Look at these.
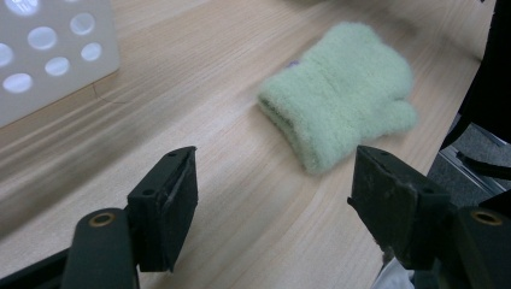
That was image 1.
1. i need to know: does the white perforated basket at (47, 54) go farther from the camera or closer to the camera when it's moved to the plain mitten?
farther
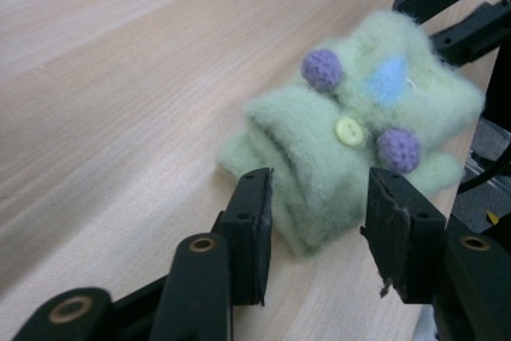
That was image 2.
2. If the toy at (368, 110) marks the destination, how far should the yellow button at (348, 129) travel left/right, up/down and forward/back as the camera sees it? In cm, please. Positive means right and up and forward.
[+0.8, +0.8, +0.1]
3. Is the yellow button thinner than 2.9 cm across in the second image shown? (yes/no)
yes
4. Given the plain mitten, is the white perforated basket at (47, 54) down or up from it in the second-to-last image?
up
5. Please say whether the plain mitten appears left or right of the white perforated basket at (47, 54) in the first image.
right
